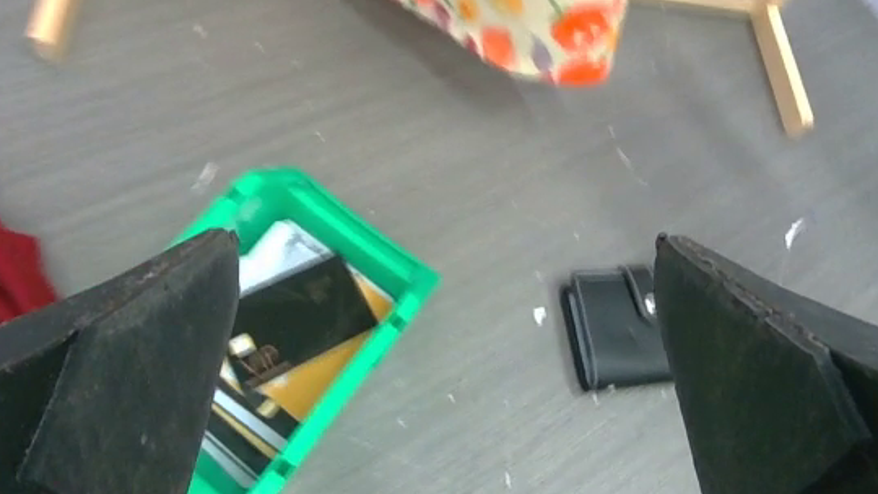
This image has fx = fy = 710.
Question: Do we move right or left to line up with the black card holder at [607, 294]?
Answer: Right.

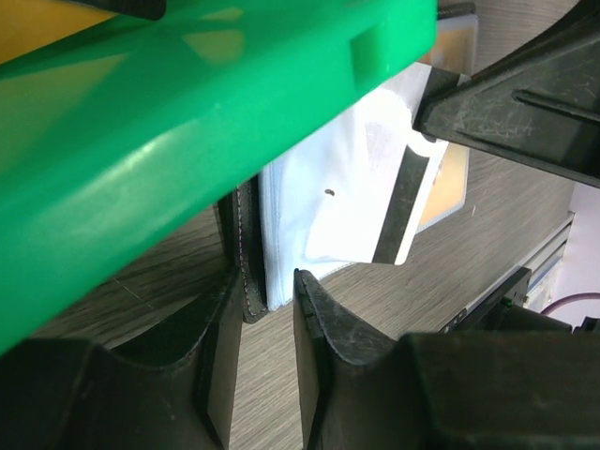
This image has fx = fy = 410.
Question: Do we move right or left to line up with the green plastic tray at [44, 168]?
Answer: Left.

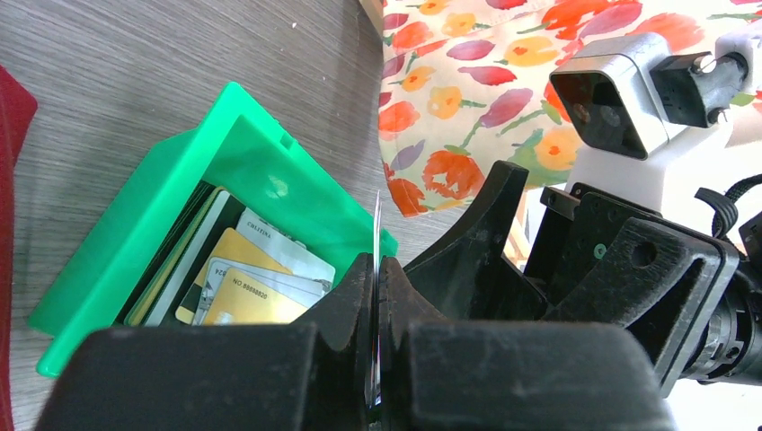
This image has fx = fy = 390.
Question: Do we move right or left to line up with the yellow card at [247, 303]?
Answer: Left.

